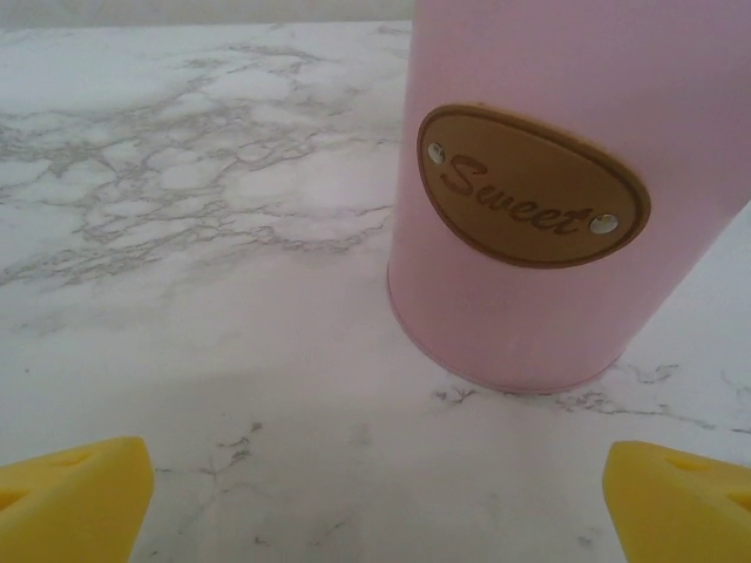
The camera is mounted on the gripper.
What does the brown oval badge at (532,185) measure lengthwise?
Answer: about 2.3 inches
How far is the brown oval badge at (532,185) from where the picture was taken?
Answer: about 4.1 inches
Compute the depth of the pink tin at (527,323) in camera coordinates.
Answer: about 5.4 inches
